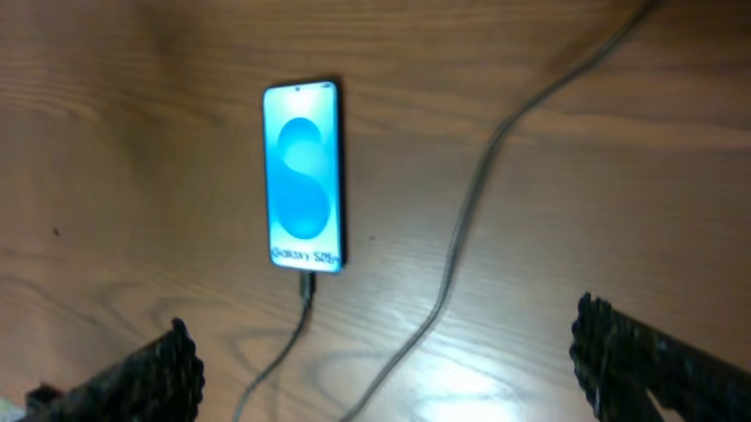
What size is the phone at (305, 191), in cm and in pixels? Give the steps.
Actual span ~ 15.8 cm
Edge pixels: (301, 82), (308, 270)
Span in the image = sqrt((308 - 301)**2 + (270 - 82)**2) = 188 px
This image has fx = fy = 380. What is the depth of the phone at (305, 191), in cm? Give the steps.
Distance from the camera = focal length * actual span / span in the image = 380 * 15.8 / 188 = 31.9 cm
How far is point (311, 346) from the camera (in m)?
0.349
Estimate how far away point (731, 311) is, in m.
0.225
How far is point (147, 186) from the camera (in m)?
0.409
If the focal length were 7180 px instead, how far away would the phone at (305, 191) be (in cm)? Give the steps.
Distance from the camera = focal length * actual span / span in the image = 7180 * 15.8 / 188 = 603.4 cm
